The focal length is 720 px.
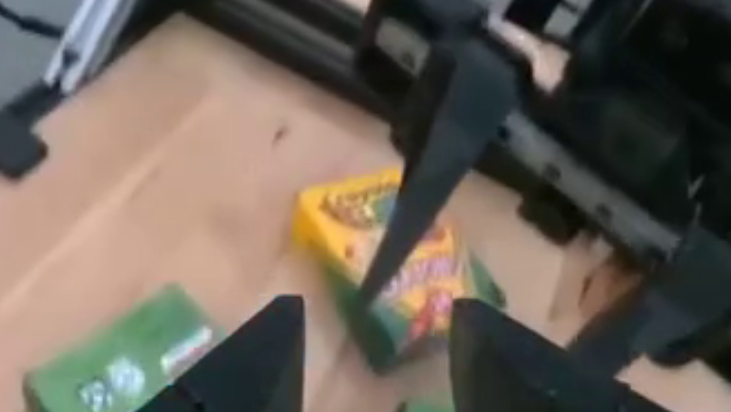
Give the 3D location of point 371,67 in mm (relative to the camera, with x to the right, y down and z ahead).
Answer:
(2, -50, 265)

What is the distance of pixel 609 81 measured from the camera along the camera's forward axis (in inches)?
8.88

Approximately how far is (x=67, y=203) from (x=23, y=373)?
92 mm

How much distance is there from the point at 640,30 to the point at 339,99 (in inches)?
10.85

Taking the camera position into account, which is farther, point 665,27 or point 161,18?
point 161,18

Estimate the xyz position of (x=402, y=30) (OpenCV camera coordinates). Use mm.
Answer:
(12, -58, 240)

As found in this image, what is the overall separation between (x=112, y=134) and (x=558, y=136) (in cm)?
25.1

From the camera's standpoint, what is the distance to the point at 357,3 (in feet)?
1.76

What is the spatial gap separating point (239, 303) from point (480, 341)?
265 mm

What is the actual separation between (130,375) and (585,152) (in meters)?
0.19

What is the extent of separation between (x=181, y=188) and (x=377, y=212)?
0.10 metres

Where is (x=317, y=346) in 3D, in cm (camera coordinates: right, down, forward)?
(-2.3, 6.6, 34.3)

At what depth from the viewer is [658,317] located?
0.20 meters

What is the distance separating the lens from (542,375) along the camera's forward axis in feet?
0.26

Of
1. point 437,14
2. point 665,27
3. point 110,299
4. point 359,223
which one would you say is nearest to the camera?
point 665,27

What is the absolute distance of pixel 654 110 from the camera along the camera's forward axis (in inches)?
8.77

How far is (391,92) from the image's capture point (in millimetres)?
269

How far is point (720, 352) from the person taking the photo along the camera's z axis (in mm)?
244

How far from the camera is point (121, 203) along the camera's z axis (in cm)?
35.9

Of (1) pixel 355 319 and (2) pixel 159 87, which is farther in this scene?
(2) pixel 159 87

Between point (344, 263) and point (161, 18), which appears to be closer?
point (344, 263)

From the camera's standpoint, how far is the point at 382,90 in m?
0.27

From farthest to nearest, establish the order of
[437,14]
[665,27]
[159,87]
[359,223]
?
[159,87] → [359,223] → [437,14] → [665,27]
